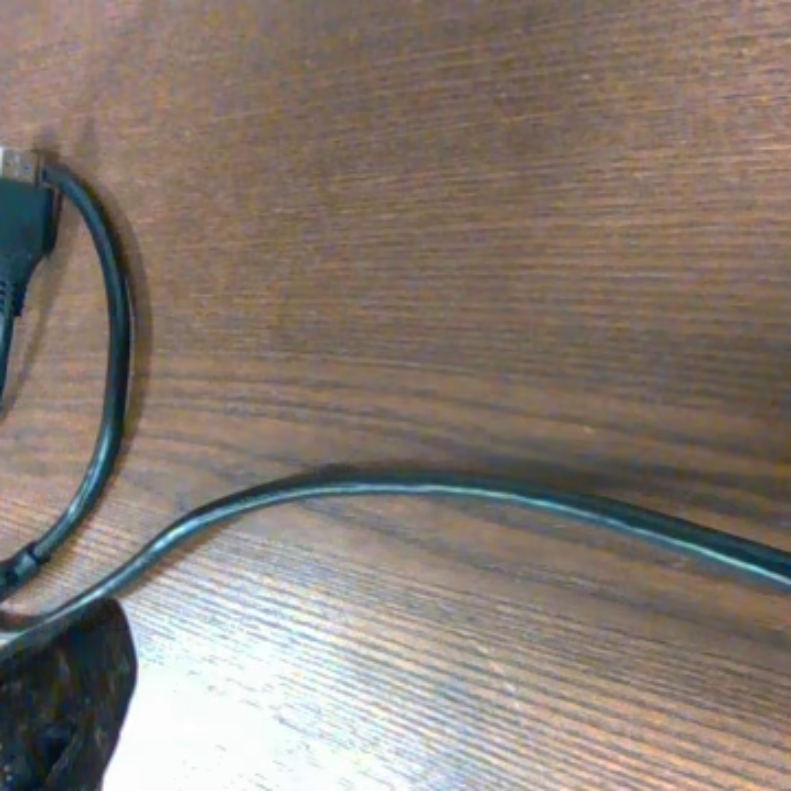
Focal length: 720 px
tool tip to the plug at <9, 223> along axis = 6.0 inches
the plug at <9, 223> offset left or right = 5.9 inches left
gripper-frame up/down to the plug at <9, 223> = 1.1 inches up
